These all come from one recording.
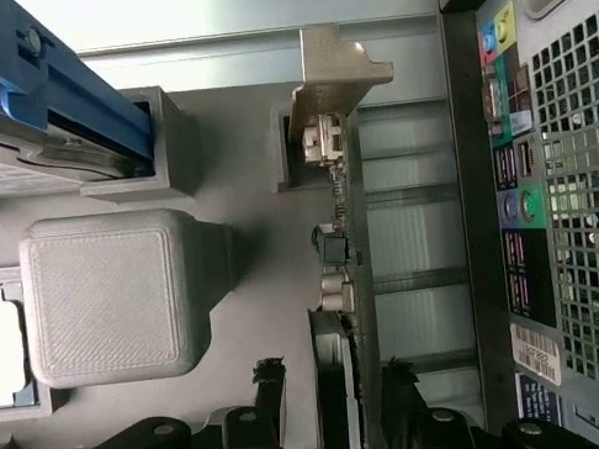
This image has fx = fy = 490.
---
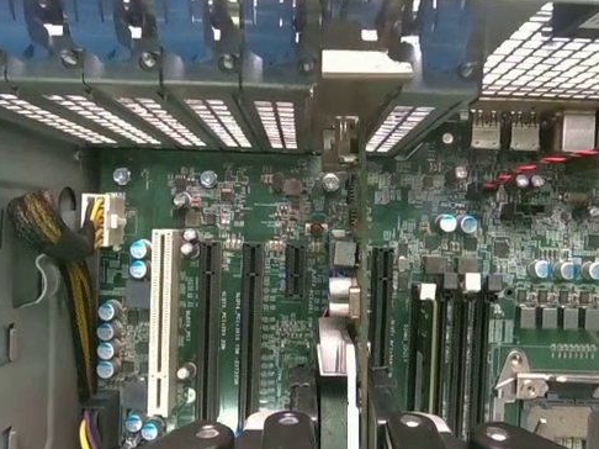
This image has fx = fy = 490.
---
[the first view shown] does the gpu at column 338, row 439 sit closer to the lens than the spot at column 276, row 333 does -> Yes.
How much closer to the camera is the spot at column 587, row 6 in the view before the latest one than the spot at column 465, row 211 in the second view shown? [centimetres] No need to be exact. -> 9 centimeters.
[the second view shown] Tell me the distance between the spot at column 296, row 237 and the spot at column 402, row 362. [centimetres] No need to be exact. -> 8 centimeters.
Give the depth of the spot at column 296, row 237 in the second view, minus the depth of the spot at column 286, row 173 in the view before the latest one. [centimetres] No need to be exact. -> 5 centimeters.
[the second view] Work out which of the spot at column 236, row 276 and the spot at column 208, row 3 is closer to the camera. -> The spot at column 208, row 3.
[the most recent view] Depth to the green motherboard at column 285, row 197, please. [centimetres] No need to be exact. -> 23 centimeters.
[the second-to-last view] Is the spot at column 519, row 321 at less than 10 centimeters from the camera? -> No.
